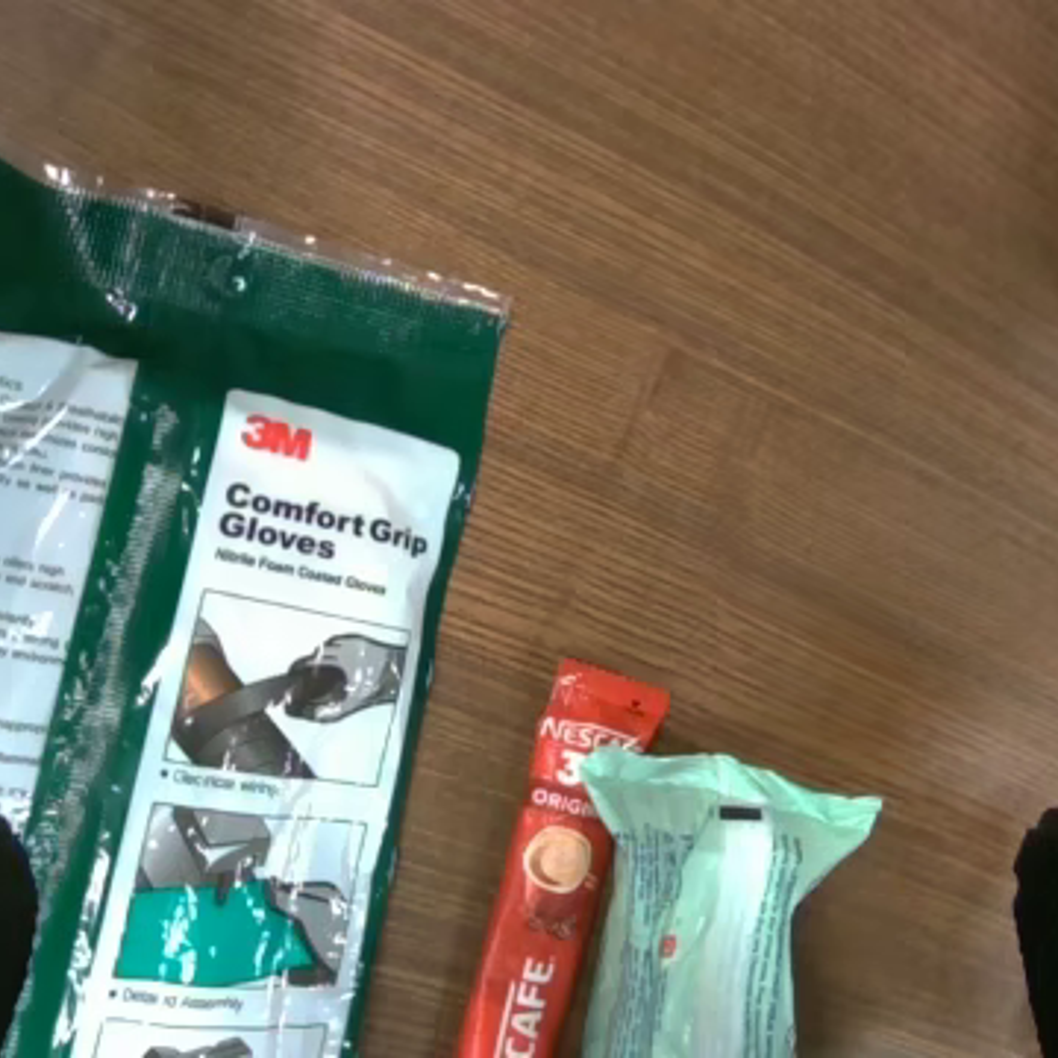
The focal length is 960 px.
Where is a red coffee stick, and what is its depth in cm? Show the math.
Position in the image: (603, 706)
Endpoints: (509, 855), (602, 885)
Apparent size = sqrt((602 - 509)**2 + (885 - 855)**2) = 98 px
Physical size ~ 2.5 cm
Distance from the camera = focal length * physical size / apparent size = 960 * 2.5 / 98 = 24.5 cm
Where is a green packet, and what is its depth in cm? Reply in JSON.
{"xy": [154, 474], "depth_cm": 21.2}
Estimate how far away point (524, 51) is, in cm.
26.4
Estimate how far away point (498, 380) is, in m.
0.256
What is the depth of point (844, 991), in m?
0.285
